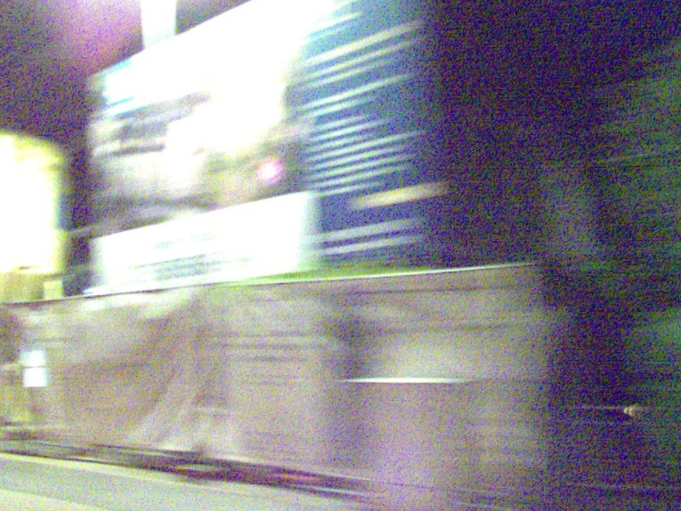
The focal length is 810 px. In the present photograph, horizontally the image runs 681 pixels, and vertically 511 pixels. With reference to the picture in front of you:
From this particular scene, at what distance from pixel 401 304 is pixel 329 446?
1476mm

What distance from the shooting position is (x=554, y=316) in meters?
7.00

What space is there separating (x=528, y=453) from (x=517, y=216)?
25.6 ft

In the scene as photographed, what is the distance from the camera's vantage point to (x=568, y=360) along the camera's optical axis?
278 inches

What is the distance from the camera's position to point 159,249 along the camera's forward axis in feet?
31.8

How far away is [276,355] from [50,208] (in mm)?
7235

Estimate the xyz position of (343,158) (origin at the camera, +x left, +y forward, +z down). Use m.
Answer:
(-0.02, 8.11, -0.92)

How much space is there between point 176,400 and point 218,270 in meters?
1.51

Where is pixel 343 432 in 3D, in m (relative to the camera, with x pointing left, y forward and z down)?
(-0.02, 7.16, 1.53)

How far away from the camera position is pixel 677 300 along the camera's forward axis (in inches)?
315

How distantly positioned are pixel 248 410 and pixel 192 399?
2.48 feet

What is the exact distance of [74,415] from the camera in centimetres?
946

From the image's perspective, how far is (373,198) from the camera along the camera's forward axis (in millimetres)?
7855

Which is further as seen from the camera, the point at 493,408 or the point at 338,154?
the point at 338,154

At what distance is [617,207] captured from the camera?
14.0m

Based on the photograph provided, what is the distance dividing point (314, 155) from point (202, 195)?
164 cm

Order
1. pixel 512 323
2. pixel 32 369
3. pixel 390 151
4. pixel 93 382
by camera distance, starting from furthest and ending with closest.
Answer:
pixel 32 369, pixel 93 382, pixel 390 151, pixel 512 323

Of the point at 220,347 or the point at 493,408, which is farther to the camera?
the point at 220,347

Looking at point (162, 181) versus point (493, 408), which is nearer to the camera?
point (493, 408)

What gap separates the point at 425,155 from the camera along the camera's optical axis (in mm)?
7575

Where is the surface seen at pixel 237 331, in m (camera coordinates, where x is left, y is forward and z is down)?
(1.05, 8.21, 0.76)

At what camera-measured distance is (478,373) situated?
6.44 m

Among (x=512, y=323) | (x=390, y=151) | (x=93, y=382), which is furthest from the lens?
(x=93, y=382)
